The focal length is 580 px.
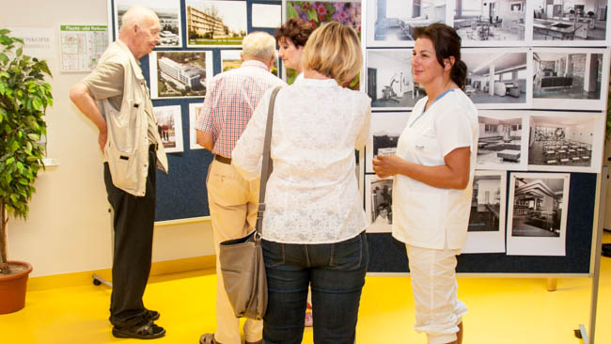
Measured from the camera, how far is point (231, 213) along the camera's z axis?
2.88 meters

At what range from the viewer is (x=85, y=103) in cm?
304

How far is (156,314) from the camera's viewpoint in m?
3.63

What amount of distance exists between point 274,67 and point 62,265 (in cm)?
213

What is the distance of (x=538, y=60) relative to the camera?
2762 mm

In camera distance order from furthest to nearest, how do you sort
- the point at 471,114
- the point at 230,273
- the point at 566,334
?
the point at 566,334
the point at 471,114
the point at 230,273

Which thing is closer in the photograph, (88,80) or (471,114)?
(471,114)

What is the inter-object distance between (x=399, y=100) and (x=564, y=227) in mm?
1061

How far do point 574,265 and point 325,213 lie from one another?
5.91 ft

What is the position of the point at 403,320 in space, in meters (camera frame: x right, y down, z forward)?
(0.62, 0.93, 3.62)

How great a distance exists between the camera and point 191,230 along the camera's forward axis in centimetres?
465

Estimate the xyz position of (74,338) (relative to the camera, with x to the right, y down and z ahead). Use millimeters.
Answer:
(-1346, 973, 3367)

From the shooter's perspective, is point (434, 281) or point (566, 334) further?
point (566, 334)

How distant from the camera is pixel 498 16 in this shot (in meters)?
2.73

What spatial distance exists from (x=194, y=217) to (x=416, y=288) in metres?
2.35

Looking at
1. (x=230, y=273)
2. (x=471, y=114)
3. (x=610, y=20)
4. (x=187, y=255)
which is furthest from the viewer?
(x=187, y=255)

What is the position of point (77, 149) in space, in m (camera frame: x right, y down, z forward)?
(-1.64, -0.16, 4.16)

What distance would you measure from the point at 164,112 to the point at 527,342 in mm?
2732

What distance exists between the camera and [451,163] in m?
2.16

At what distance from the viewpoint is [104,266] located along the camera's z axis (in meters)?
4.36

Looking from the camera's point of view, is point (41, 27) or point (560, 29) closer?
point (560, 29)

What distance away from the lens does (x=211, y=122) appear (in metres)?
2.79

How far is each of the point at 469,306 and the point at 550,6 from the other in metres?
2.01
